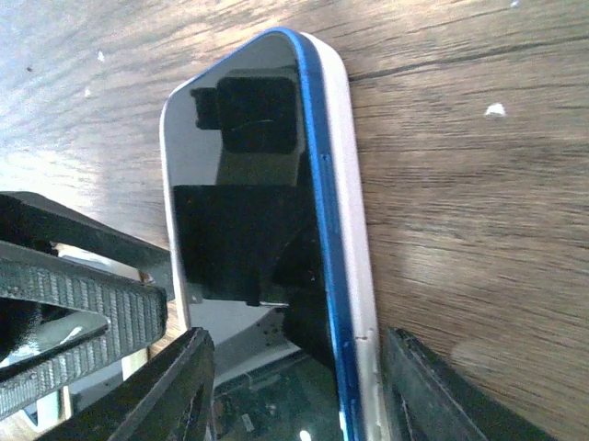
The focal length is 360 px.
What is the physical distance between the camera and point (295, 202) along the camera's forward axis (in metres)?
0.09

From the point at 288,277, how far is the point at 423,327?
3.7 cm

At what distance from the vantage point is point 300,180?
0.297 feet

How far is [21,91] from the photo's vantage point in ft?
0.82

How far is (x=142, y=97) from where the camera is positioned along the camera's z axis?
16.1 centimetres

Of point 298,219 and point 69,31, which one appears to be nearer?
point 298,219

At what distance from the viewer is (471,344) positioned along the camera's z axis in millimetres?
86

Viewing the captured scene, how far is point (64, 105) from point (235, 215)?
16.8 cm

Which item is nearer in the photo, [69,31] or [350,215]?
[350,215]

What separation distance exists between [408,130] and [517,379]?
2.51 inches

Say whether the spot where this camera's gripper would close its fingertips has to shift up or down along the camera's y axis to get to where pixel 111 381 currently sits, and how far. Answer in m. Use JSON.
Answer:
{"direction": "down", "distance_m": 0.047}

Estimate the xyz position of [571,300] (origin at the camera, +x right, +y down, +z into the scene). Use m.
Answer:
(0.058, 0.017, 0.073)

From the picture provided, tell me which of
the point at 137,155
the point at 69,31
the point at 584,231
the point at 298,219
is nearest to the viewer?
the point at 584,231

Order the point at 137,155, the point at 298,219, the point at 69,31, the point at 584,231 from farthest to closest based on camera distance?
the point at 69,31 → the point at 137,155 → the point at 298,219 → the point at 584,231

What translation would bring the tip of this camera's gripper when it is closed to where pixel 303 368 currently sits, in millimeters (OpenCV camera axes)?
(1, 5, 0)

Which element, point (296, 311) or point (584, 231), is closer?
point (584, 231)

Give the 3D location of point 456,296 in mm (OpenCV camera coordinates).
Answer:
(40, 19, 87)

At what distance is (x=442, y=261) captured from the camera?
0.290 feet

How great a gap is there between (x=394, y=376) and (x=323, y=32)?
96mm

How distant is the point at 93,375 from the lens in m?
0.20

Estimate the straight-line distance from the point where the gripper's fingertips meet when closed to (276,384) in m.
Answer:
0.02

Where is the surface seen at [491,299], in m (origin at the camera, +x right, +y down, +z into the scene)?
(0.046, 0.018, 0.082)

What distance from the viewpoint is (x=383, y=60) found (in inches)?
3.65

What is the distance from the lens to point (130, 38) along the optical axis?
0.16 m

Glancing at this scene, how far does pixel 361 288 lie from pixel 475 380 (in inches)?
1.38

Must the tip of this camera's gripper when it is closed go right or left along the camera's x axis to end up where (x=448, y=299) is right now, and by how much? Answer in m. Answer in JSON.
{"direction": "right", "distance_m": 0.037}

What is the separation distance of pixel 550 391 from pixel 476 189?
0.153 ft
